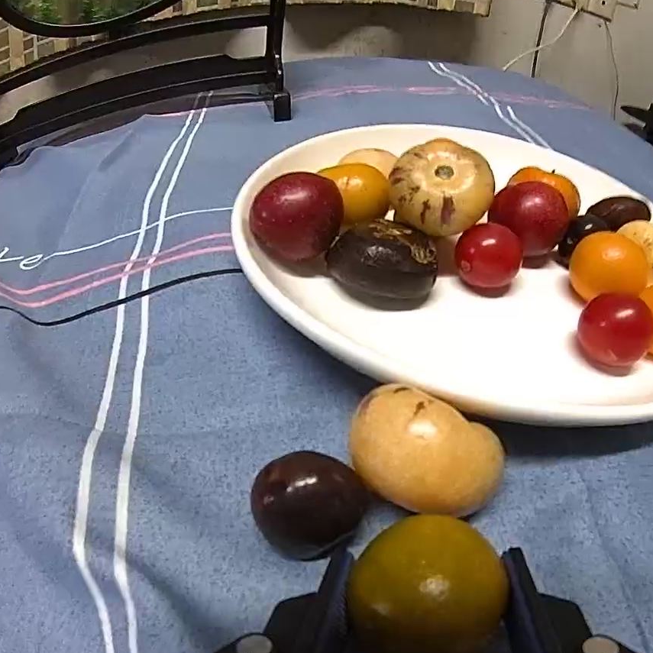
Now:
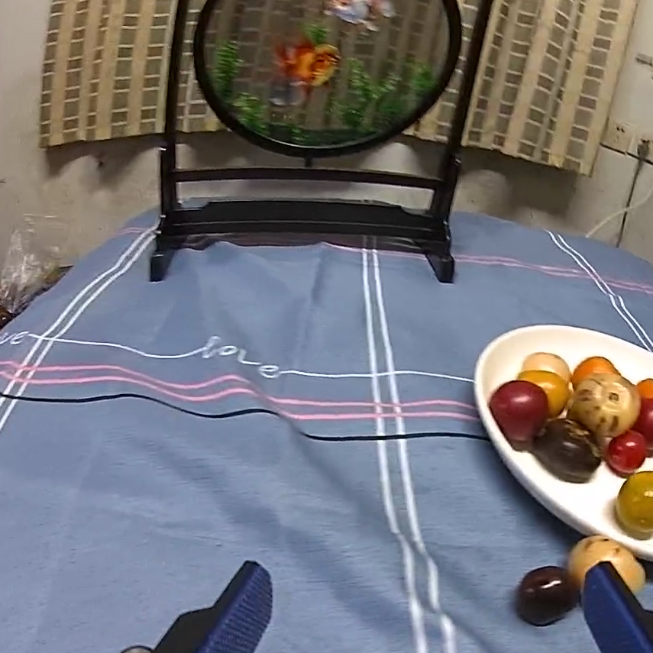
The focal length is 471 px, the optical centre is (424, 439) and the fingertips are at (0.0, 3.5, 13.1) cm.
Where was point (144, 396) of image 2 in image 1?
out of view
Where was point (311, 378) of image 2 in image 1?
[72, 255]
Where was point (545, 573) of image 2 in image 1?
[286, 466]
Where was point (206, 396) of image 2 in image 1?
out of view
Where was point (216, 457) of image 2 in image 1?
out of view
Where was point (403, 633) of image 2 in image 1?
[74, 591]
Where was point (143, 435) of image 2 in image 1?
out of view
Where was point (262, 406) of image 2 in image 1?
out of view
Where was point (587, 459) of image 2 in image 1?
[405, 267]
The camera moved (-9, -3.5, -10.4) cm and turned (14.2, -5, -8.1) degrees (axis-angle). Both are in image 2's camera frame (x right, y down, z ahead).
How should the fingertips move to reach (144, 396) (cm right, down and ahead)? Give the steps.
In image 1: out of view, so can't triangulate
Depth by eye ≈ 28.3 cm
Right of the camera ≈ -19.4 cm
Down from the camera ≈ -3.0 cm
Offset = (right, down, depth) − fingertips = (-19.4, -3.0, 28.3) − (0.0, 3.5, 13.1) = (-19.4, -6.5, 15.2) cm
Is that point where the fingertips would close? no
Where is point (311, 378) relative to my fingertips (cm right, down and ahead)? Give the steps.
In image 1: (72, 255)
Lens distortion: too large to triangulate
Depth by eye ≈ 34.5 cm
Right of the camera ≈ -8.5 cm
Down from the camera ≈ -4.6 cm
Offset = (right, down, depth) − fingertips = (-8.5, -4.6, 34.5) − (0.0, 3.5, 13.1) = (-8.5, -8.1, 21.4) cm
Is that point where the fingertips would close? no
